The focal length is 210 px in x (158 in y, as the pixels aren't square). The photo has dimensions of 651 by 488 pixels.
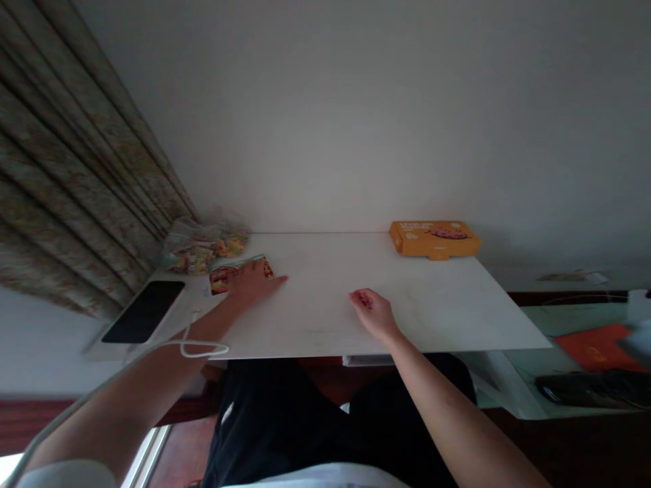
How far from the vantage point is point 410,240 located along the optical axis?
0.604 meters

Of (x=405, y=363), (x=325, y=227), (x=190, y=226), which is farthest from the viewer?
(x=325, y=227)

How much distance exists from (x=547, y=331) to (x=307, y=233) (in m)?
0.930

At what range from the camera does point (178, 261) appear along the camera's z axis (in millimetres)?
541

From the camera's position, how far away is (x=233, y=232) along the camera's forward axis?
656 millimetres

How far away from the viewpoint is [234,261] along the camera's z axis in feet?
1.966

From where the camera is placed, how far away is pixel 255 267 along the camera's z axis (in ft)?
1.731

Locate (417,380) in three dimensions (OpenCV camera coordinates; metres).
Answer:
(0.146, 0.288, 0.333)

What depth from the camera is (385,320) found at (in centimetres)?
39.6

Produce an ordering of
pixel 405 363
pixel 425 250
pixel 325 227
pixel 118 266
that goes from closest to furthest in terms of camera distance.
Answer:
pixel 405 363, pixel 118 266, pixel 425 250, pixel 325 227

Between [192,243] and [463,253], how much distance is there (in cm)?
75.0

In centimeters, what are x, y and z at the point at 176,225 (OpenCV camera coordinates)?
(-37.0, -6.0, 52.9)

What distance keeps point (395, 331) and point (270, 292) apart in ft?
0.903

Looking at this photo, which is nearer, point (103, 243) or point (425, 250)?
point (103, 243)

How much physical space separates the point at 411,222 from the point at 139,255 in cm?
75.7

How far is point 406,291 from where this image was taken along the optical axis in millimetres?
528

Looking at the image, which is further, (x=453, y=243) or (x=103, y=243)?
(x=453, y=243)

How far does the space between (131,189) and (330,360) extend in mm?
1108

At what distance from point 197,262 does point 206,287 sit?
88 millimetres

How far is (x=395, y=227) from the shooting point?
0.666 m

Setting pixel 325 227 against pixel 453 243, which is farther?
pixel 325 227

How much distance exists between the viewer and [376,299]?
1.419ft

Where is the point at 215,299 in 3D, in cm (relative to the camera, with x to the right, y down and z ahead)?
(-25.9, 17.2, 49.7)
